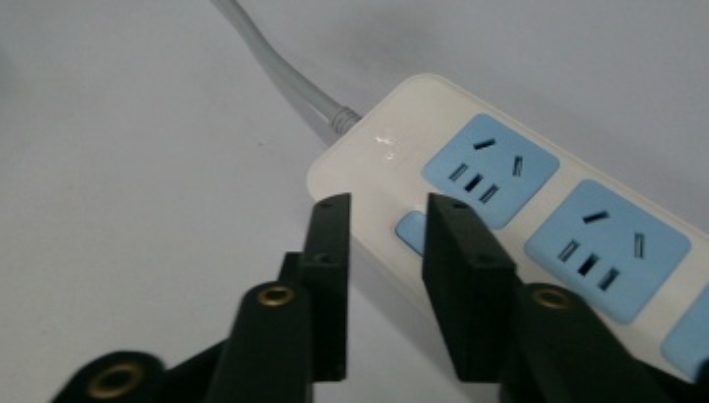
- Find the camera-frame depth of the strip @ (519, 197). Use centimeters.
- 13.9 centimeters
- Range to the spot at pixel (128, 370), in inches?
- 2.3 inches
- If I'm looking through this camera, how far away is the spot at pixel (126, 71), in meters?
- 0.248 meters
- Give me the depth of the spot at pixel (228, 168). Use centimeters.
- 20.2 centimeters
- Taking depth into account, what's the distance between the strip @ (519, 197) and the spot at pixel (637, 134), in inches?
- 2.9 inches
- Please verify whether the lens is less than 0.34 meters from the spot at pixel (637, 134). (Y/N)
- Y
